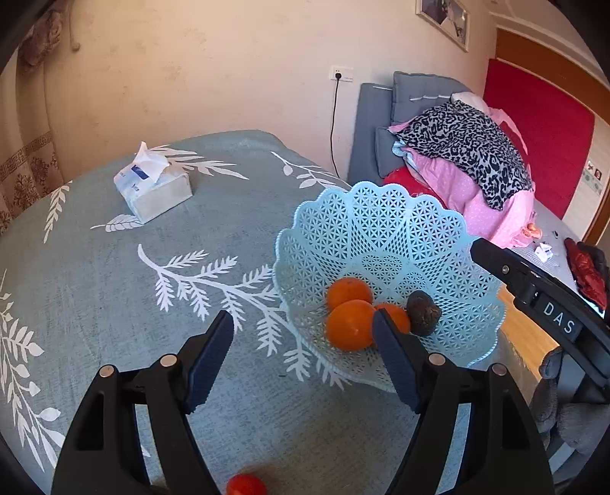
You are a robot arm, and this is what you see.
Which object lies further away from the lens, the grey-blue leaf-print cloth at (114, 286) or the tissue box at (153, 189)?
tissue box
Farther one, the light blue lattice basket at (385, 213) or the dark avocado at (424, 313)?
light blue lattice basket
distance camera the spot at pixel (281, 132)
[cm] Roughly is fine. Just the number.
116
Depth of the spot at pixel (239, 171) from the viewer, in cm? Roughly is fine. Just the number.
38
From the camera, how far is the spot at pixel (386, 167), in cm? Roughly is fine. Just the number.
135
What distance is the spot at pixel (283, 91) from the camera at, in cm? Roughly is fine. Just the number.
100
